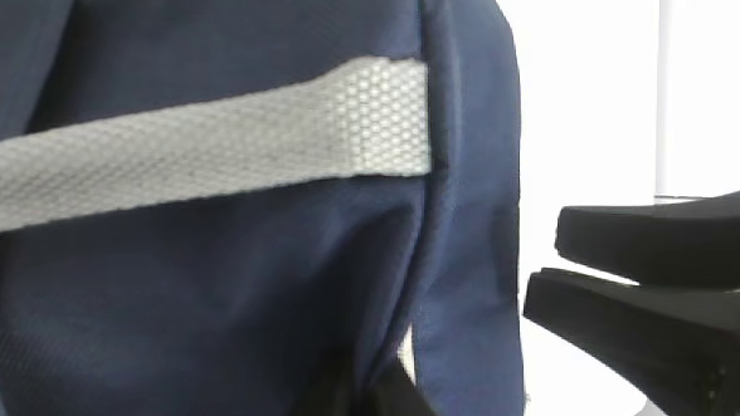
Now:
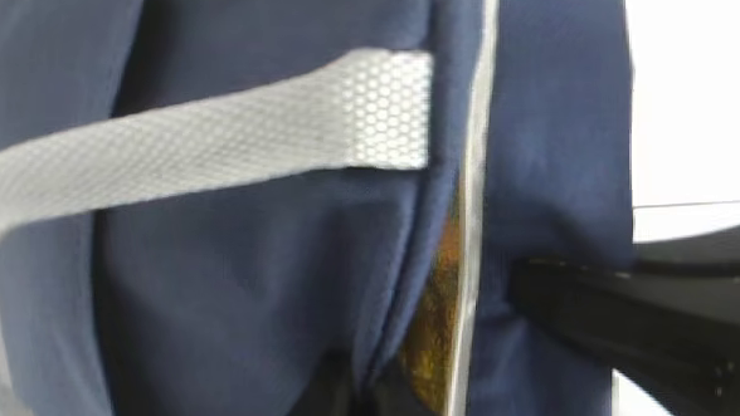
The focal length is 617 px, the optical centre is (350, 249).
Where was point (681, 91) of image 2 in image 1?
out of view
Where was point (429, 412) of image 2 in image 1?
on the gripper
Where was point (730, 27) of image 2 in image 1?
out of view
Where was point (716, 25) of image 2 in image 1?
out of view
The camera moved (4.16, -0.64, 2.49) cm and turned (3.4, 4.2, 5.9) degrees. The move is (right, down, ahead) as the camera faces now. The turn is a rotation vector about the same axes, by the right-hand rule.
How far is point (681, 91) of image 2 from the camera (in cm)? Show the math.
In image 1: out of view, so can't triangulate
Estimated depth ≈ 64.6 cm
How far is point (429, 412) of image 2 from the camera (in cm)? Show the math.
In image 1: it moves with the camera, so can't triangulate
Estimated depth ≈ 9.3 cm
